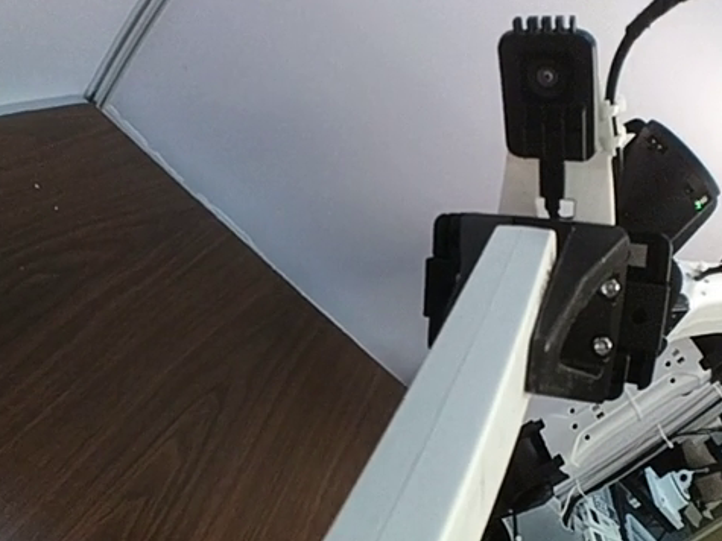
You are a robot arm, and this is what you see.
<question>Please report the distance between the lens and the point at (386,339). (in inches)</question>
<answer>29.4 in</answer>
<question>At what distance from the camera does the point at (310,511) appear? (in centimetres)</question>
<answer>42.6 cm</answer>
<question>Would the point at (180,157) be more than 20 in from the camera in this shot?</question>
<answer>Yes</answer>
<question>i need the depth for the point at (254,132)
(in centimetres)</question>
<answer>69.1 cm</answer>
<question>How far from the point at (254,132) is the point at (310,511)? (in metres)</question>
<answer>0.499 m</answer>
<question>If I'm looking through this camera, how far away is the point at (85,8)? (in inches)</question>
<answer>21.4 in</answer>
